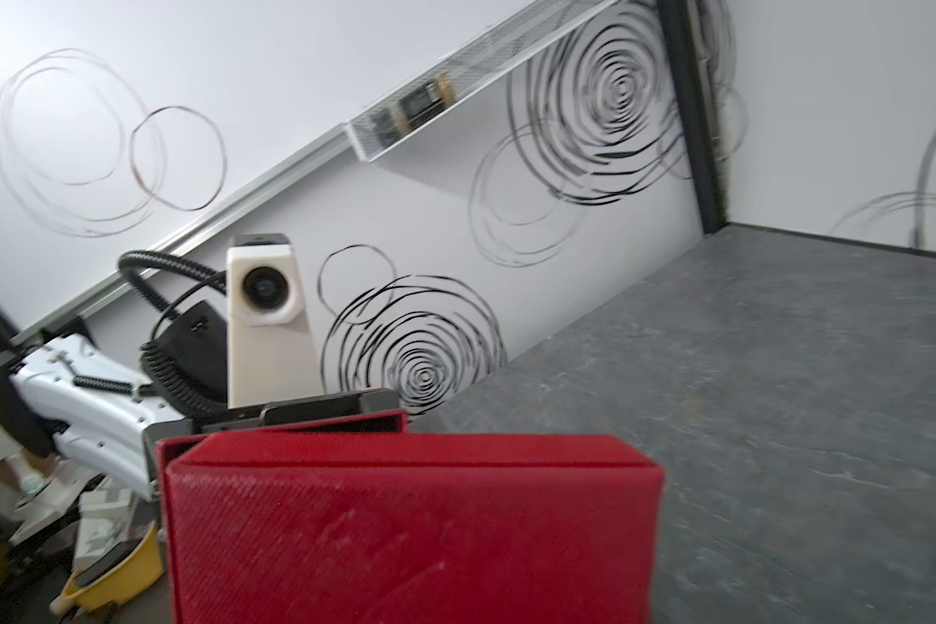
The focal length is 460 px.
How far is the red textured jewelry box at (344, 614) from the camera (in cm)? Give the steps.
Actual size ≈ 8.0 cm
Edge pixels: (179, 612), (646, 618)
Size in pixels = √((646 - 179)² + (618 - 612)²) = 467 px
Distance = focal length × actual size / size in pixels = 460 × 8.0 / 467 = 7.9 cm
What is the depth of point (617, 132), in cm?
71.5
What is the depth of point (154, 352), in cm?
28.8
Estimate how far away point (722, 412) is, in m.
0.469
